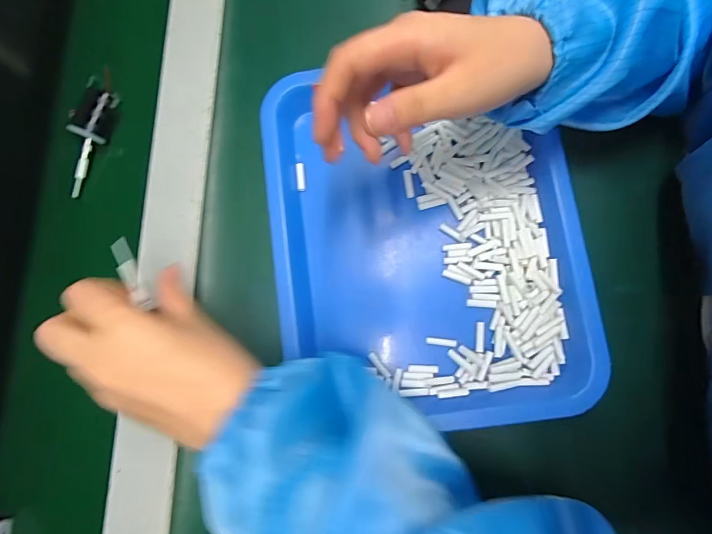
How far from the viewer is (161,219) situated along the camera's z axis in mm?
308

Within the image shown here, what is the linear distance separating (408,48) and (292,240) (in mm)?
168

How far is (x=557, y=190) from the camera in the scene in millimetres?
290

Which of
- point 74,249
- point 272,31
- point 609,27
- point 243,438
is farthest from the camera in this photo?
point 74,249

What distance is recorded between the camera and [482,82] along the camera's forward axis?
19.1 cm

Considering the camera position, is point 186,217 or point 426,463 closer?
point 426,463

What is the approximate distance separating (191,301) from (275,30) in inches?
10.78

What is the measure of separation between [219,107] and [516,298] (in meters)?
0.298

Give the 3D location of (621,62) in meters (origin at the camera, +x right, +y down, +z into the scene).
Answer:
(0.144, -0.111, 0.207)

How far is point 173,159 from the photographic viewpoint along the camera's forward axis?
0.314 m

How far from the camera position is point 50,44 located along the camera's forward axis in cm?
96.4

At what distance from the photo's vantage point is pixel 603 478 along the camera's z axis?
0.271 meters

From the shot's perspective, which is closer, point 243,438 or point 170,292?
point 243,438

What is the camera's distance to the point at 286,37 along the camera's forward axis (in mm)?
362

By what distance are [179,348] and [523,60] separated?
0.231 meters

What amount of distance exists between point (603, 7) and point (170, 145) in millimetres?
312

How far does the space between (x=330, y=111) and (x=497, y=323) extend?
7.65 inches

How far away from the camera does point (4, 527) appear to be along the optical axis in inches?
11.67

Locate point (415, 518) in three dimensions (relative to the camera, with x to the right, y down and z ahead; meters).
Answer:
(0.030, 0.124, 0.189)

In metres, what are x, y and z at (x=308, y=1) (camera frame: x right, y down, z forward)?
(-0.046, -0.255, 0.367)

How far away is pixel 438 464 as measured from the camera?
0.233 meters

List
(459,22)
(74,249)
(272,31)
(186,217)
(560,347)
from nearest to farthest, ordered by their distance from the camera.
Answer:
(459,22)
(560,347)
(186,217)
(272,31)
(74,249)

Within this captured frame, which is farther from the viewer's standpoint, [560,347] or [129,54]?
[129,54]
